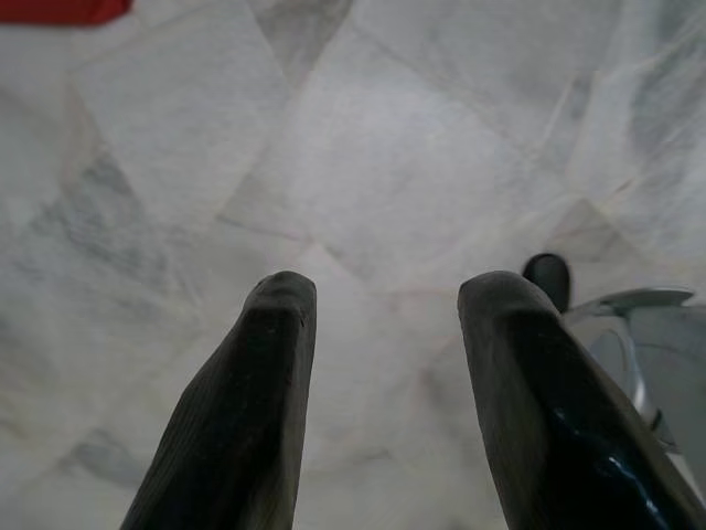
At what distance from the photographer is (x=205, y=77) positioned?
645mm

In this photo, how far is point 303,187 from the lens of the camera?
641mm

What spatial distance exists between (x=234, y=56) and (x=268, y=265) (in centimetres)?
30.3

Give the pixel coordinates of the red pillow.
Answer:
[61,10]

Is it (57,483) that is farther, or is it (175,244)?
(57,483)

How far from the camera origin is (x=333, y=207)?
639mm

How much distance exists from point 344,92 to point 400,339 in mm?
360

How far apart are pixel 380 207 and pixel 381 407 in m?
0.293

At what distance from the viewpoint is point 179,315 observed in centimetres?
69.0

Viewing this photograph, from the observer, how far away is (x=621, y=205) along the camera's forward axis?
604mm

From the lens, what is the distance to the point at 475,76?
0.608 meters

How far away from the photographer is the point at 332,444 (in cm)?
67.1

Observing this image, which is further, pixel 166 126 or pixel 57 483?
pixel 57 483

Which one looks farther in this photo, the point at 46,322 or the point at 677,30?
the point at 46,322

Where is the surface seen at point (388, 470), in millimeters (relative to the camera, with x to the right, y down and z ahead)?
(46, 308, 667)

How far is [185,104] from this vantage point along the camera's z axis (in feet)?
2.140

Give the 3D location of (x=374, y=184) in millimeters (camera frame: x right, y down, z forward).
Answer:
(23, -113, 631)

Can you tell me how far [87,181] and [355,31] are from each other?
46.4 cm
